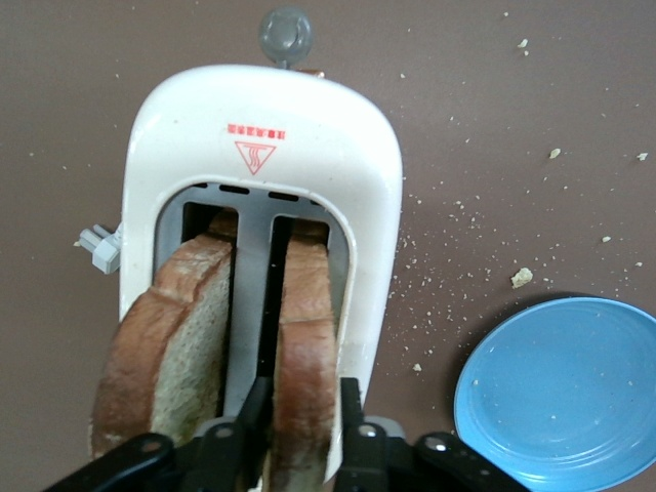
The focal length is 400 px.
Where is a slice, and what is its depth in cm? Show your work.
Position in the image: (305, 359)
Edges: (277, 356), (335, 361)
Size in pixels = √((335 − 277)² + (361 − 356)²) = 58 px
Physical size ≈ 1.7 cm
Distance = focal length × physical size ÷ size in pixels = 400 × 1.7 ÷ 58 = 11.7 cm
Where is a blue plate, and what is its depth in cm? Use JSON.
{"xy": [557, 388], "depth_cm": 36.0}
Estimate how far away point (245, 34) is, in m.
0.301
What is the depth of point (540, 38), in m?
0.293
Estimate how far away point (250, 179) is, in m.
0.169
